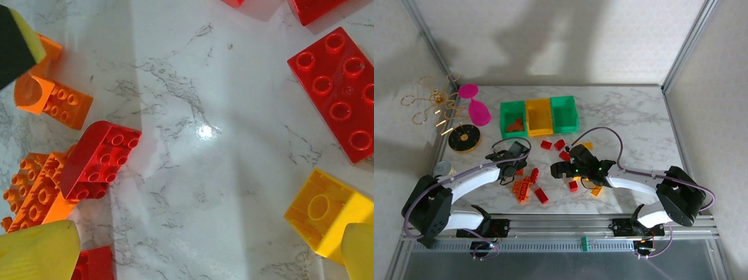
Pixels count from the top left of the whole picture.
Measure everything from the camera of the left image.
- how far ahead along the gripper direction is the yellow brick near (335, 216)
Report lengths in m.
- Along the tool axis, the yellow brick near (335, 216) sits beyond the tool tip by 0.019 meters.
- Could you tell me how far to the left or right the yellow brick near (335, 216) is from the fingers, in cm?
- Lining my fingers up with the yellow brick near (335, 216) takes a sideways move of 5.3 centimeters to the right.
